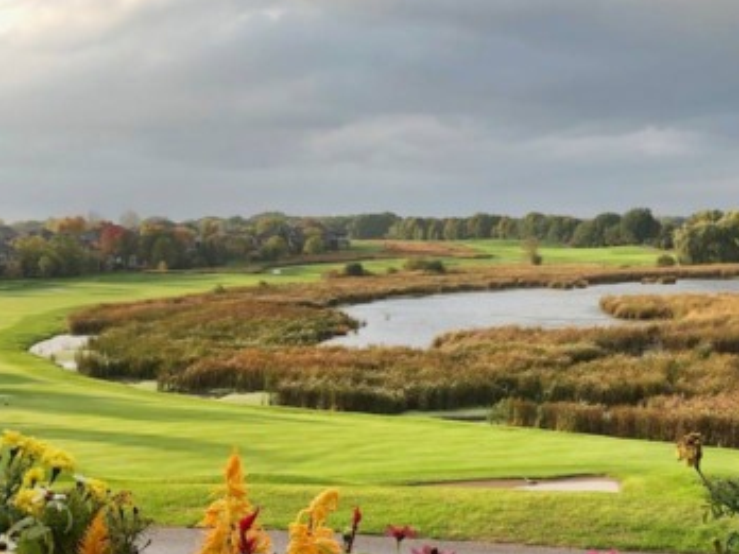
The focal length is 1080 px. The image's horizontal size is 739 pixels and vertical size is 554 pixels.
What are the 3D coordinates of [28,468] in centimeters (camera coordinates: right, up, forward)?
(-160, -91, 532)

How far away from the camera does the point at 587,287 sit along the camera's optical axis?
116ft

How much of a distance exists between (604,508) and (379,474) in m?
4.18

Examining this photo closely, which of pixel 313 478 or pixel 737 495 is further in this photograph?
pixel 313 478

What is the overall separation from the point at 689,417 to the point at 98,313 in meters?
16.5

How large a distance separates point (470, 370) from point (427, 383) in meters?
0.90

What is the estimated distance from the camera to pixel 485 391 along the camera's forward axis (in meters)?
20.0

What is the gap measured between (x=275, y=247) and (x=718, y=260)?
17.8 metres

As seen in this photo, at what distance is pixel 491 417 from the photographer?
18.8 meters

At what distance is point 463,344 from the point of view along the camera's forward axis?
2271 centimetres

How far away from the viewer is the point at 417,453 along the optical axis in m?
14.0

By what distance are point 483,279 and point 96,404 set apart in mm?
16910

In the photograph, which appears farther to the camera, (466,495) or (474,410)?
(474,410)

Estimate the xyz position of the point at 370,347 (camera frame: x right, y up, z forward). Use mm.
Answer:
(59, -1530, 23542)

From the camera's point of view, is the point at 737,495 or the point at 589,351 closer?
the point at 737,495

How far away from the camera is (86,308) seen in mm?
28828

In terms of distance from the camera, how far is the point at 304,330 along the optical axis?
80.9ft

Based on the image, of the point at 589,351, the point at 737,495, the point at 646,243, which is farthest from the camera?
the point at 646,243

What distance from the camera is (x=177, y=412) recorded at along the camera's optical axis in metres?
18.8

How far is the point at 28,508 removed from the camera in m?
5.02

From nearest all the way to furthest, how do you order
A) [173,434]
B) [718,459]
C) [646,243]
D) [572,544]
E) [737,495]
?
[737,495]
[572,544]
[718,459]
[173,434]
[646,243]

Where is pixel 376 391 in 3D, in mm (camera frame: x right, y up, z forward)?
(168, -2141, 20170)

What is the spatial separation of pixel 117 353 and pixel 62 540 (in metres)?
19.6
